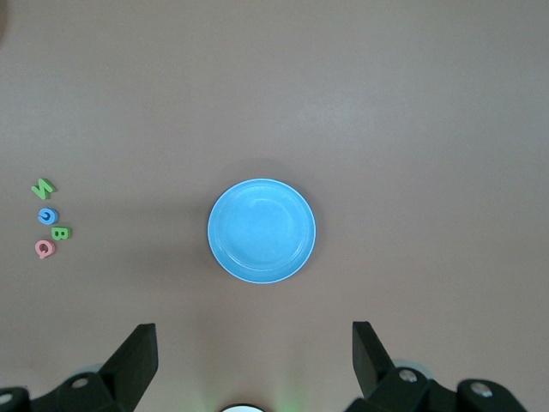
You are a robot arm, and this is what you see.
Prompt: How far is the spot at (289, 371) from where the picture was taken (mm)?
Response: Roughly 683mm

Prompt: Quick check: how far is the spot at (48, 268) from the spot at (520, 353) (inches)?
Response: Roughly 37.9in

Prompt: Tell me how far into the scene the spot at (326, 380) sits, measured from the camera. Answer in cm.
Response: Roughly 68.5cm

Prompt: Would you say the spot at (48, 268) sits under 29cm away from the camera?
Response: Nope

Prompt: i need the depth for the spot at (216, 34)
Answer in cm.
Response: Roughly 57.4cm

